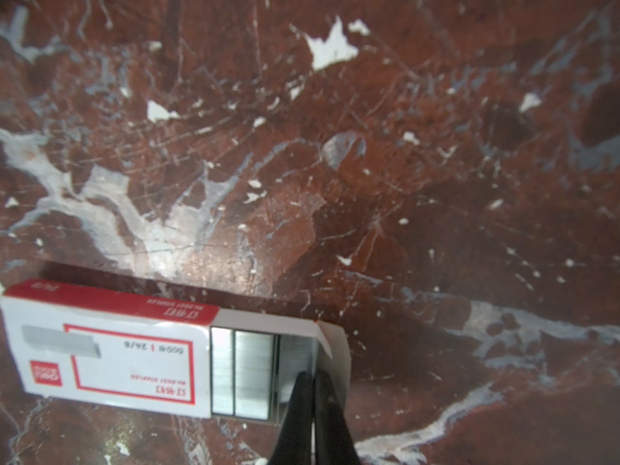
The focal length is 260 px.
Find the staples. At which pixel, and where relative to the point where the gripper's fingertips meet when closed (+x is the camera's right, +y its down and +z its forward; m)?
(241,370), offset (-0.022, -0.008, -0.006)

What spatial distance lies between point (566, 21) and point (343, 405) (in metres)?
0.119

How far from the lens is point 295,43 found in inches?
2.62

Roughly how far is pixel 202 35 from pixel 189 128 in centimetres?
2.2

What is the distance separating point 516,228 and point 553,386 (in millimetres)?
61

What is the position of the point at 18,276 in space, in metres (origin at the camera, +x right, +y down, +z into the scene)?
(-0.107, 0.015, 0.095)

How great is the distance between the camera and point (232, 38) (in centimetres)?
6.7

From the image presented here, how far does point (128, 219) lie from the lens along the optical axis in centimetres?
8.5

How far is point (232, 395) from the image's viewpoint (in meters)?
0.091

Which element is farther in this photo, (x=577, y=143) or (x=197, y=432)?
(x=197, y=432)

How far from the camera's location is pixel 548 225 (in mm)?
76

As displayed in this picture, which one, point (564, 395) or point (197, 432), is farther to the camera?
point (197, 432)

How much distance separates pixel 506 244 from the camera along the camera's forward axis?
78mm

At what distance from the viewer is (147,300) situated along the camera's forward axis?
0.089 meters

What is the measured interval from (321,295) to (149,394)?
2.74 inches

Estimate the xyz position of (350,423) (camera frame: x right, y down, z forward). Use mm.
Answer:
(17, 73, 106)

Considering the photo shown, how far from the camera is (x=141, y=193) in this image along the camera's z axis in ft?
0.269
